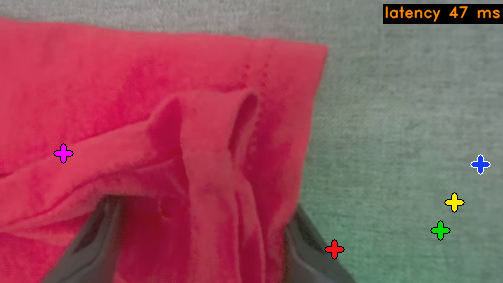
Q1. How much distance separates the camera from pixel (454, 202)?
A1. about 4.0 in

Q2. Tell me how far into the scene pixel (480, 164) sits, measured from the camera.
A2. about 4.1 in

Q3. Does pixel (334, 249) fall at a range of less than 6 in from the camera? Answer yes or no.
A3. yes

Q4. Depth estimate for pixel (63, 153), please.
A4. about 3.8 in

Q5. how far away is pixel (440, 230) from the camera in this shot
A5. about 4.0 in

